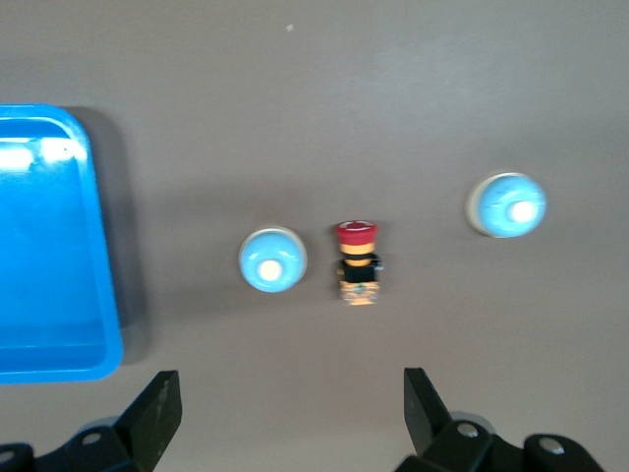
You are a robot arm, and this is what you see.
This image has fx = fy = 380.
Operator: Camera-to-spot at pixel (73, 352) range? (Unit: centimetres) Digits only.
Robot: 39.0
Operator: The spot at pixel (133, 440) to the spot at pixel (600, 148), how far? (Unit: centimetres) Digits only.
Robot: 44.1
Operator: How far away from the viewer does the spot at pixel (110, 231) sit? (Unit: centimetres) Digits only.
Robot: 37.3
